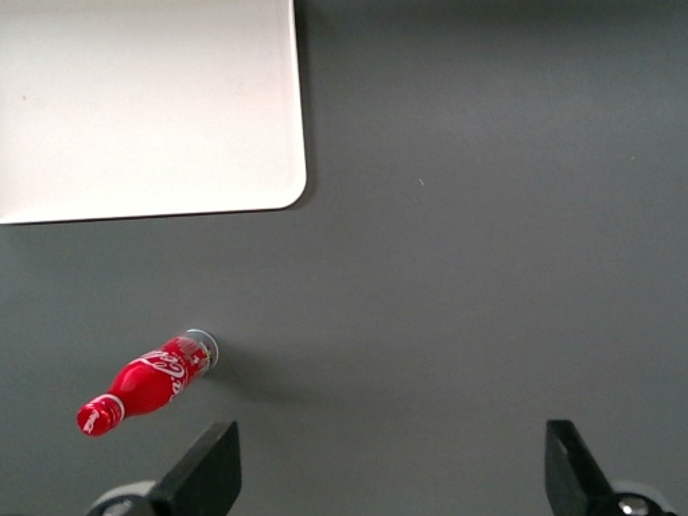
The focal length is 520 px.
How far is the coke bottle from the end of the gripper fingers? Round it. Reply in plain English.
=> About 41 centimetres from the coke bottle.
